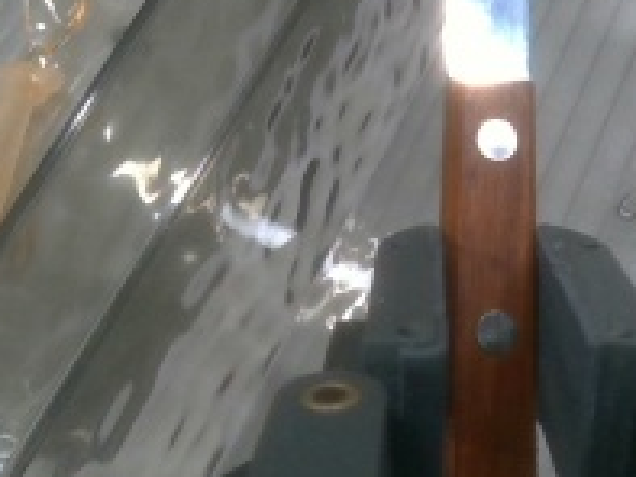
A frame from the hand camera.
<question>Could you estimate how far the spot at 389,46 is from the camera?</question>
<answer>roughly 19.1 cm</answer>
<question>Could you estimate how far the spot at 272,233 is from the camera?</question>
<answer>roughly 17.0 cm</answer>
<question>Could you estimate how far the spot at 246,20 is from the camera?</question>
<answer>roughly 18.9 cm</answer>
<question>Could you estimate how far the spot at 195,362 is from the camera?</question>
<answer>roughly 16.1 cm</answer>
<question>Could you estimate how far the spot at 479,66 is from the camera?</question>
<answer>roughly 9.4 cm</answer>
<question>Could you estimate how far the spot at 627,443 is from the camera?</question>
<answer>roughly 6.8 cm</answer>
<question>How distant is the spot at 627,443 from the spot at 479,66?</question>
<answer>roughly 5.3 cm</answer>
